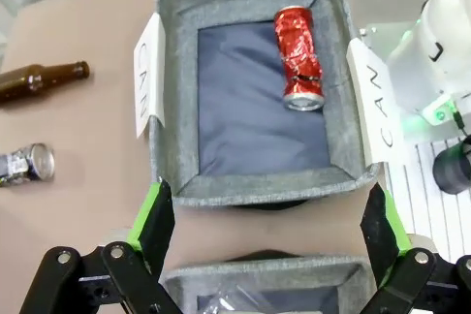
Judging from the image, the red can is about 0.13 m long.
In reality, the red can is 0.04 m wide.
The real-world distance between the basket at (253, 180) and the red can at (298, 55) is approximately 0.16 m.
